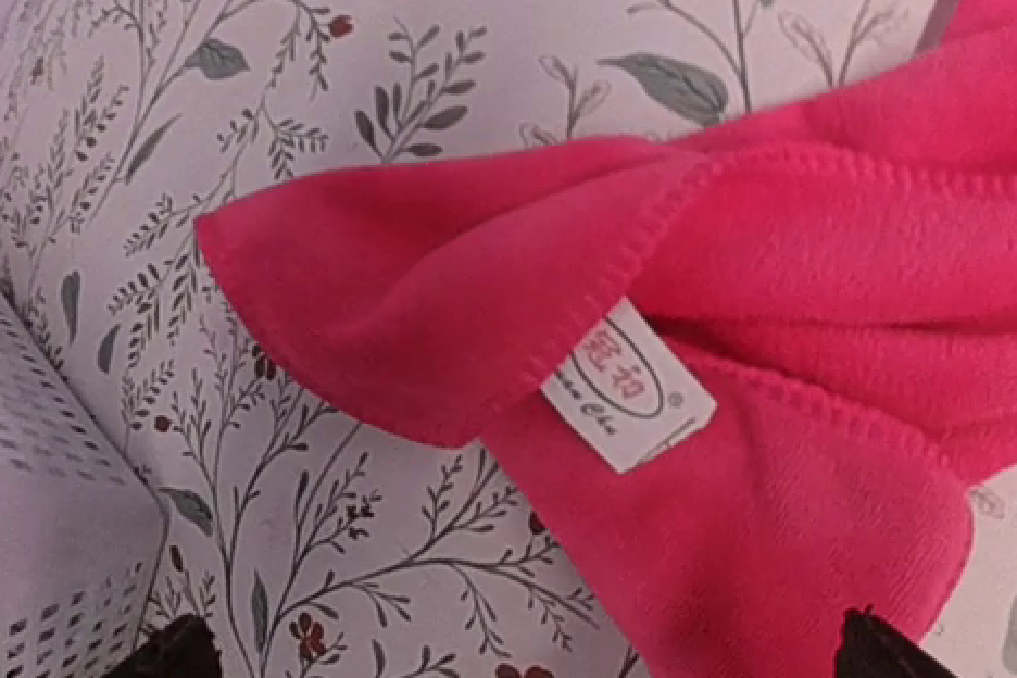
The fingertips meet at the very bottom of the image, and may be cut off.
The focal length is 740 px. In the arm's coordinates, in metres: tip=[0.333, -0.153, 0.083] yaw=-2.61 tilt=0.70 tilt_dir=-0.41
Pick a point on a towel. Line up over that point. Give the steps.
Towel: at (911, 270)
Where the gripper would land: (639, 576)
Gap right in the picture ≈ 0.051 m
Gap up in the picture ≈ 0.058 m
Picture right, in the arm's axes = (cos(yaw), sin(yaw)) = (cos(-2.61), sin(-2.61)) = (-0.862, -0.507)
Picture up, in the arm's axes = (-sin(yaw), cos(yaw)) = (0.507, -0.862)
Move = gap right * picture right + gap up * picture up = 0.051 * (-0.862, -0.507) + 0.058 * (0.507, -0.862) = (-0.015, -0.076) m
New position = tip + move = (0.333, -0.153) + (-0.015, -0.076) = (0.318, -0.229) m
Length of the move = sqrt((-0.015)^2 + (-0.076)^2) = 0.077 m
Lined up before moving (within 0.02 m)? 0.077 >= 0.02, so no
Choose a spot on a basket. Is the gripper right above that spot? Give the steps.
Basket: at (42, 524)
Where the gripper would land: (639, 576)
Gap right in the picture ≈ -0.165 m
Gap up in the picture ≈ -0.008 m (as if seen from straight overhead; perspective puts the point's pixel above the landing spot)
Picture right, in the arm's axes = (cos(yaw), sin(yaw)) = (cos(-2.61), sin(-2.61)) = (-0.862, -0.507)
Picture up, in the arm's axes = (-sin(yaw), cos(yaw)) = (0.507, -0.862)
Move = gap right * picture right + gap up * picture up = -0.165 * (-0.862, -0.507) + (-0.008) * (0.507, -0.862) = (0.138, 0.091) m
New position = tip + move = (0.333, -0.153) + (0.138, 0.091) = (0.471, -0.062) m
Length of the move = sqrt(0.138^2 + 0.091^2) = 0.165 m
Lined up (within 0.02 m)? 0.165 >= 0.02, so no
